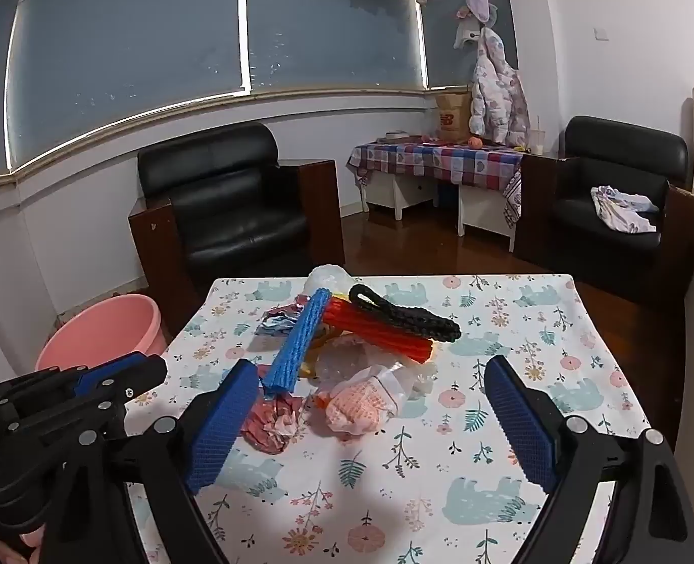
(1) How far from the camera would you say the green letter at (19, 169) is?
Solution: No green letter in view, so I can't say.
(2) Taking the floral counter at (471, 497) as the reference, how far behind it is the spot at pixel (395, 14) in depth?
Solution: The spot at pixel (395, 14) is 1.69 meters farther back.
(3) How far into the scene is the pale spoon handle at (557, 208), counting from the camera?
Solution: This image doesn't seem to have a pale spoon handle in it.
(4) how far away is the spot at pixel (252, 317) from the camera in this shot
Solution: 0.38 meters from the camera.
